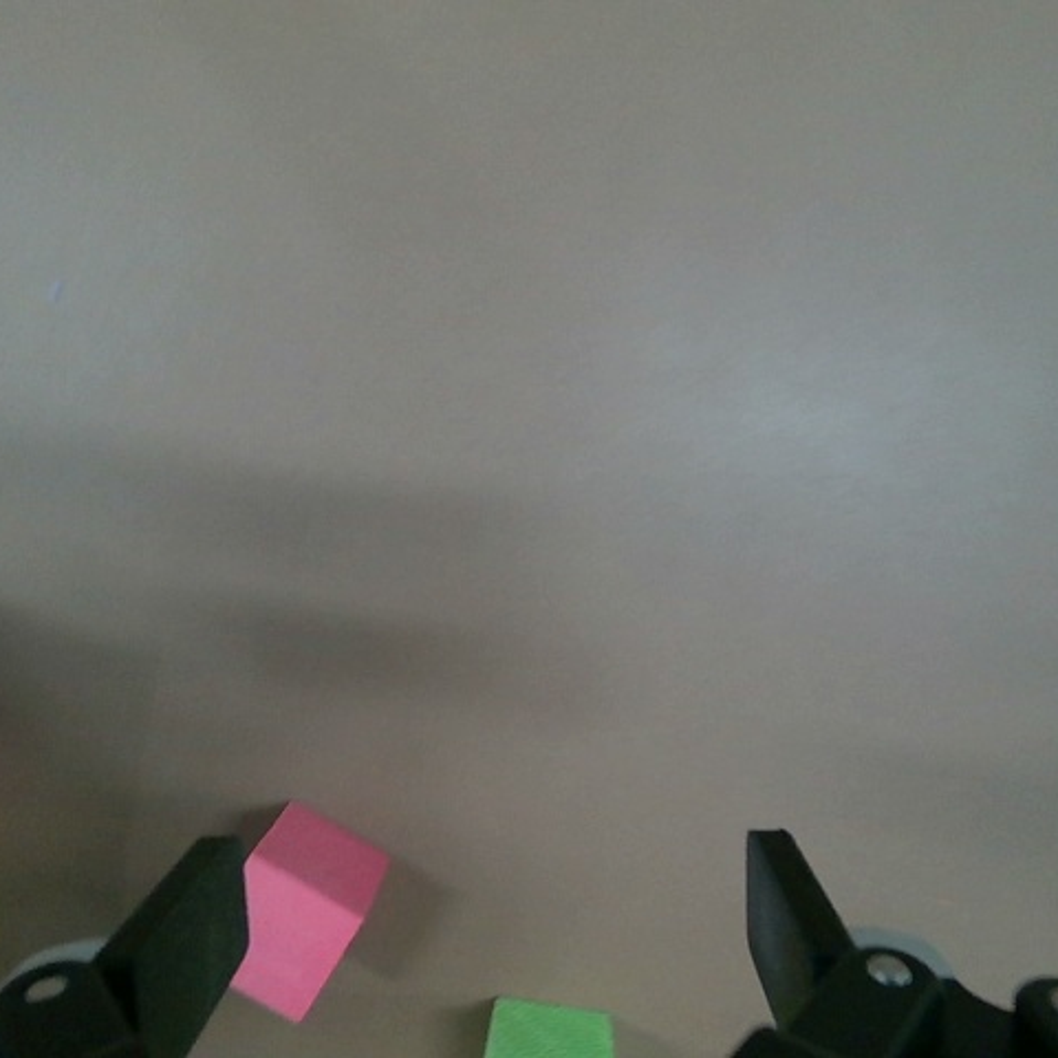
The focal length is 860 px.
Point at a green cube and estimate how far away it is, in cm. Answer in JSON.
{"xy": [521, 1015], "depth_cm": 43.6}
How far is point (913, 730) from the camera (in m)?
0.432
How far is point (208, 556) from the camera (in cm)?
42.3
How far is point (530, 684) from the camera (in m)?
0.429
